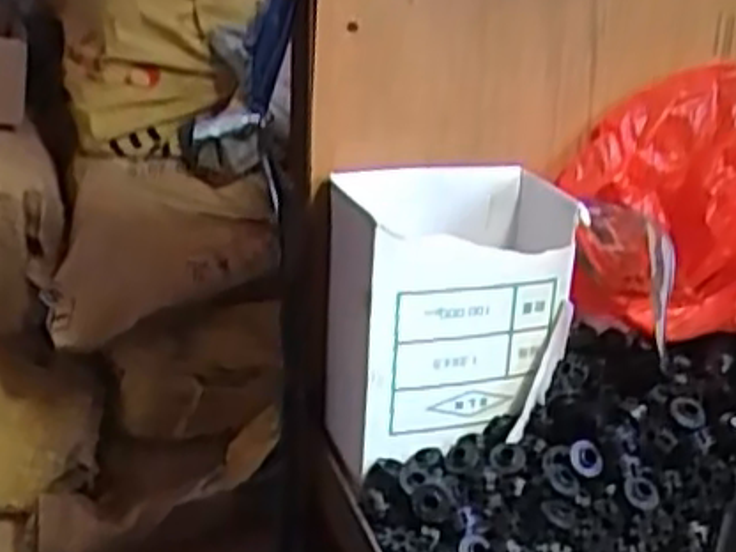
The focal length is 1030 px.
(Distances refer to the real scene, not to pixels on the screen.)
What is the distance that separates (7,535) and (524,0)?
30.76 inches

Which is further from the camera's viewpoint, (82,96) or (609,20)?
(82,96)

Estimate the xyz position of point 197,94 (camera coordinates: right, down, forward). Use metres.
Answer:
(-0.169, -0.179, 1.030)

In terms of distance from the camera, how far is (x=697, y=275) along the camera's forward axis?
0.576m

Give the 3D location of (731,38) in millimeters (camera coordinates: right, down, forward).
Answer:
(231, -151, 644)

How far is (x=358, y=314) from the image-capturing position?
0.505m

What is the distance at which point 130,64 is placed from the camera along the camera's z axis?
1.016 metres

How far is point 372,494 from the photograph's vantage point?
0.527 meters

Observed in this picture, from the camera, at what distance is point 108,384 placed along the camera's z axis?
3.545ft

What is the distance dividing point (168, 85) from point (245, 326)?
25.4 cm

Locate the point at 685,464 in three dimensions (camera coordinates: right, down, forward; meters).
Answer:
(0.159, 0.095, 0.509)

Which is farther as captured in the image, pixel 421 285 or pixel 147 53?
pixel 147 53

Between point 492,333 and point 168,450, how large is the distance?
66.9 cm

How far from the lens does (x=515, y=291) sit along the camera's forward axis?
1.778 ft

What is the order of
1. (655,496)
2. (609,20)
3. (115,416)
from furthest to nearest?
(115,416) → (609,20) → (655,496)

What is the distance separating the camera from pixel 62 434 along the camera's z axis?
103.0 cm

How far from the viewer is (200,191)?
104.6cm

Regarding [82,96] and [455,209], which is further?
[82,96]

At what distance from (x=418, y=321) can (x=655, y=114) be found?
20.4cm

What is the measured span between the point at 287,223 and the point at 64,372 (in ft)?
2.003

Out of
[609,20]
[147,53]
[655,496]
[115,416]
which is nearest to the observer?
[655,496]

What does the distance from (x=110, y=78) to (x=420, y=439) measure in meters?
0.617

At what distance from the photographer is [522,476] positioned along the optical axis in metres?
0.528
